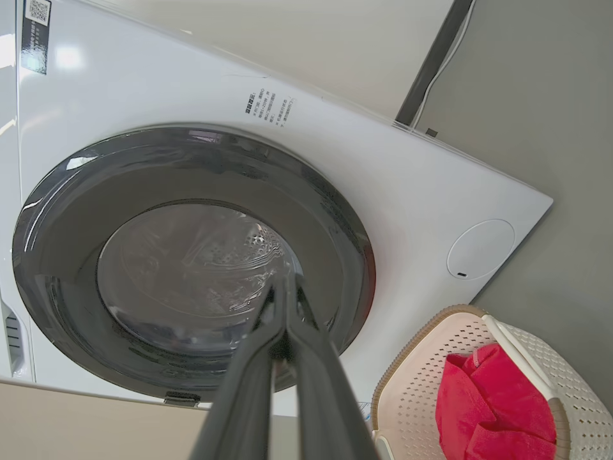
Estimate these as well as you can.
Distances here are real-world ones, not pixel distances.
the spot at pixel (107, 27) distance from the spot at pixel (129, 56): 2.8 cm.
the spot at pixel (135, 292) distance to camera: 44.4 cm.
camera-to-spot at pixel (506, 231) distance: 41.8 cm.
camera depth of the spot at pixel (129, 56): 27.5 cm.
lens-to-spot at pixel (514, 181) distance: 38.9 cm.
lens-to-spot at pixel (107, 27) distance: 26.3 cm.
